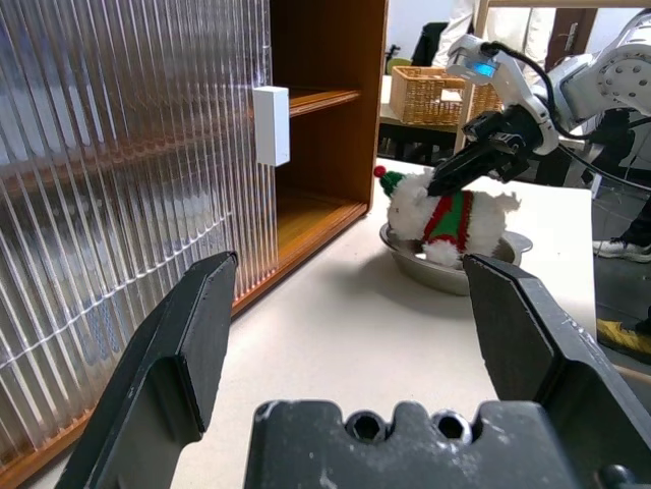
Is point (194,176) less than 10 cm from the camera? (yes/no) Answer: no
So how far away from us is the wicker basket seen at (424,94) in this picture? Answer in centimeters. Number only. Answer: 116.3
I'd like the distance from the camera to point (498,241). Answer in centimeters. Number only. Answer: 42.2
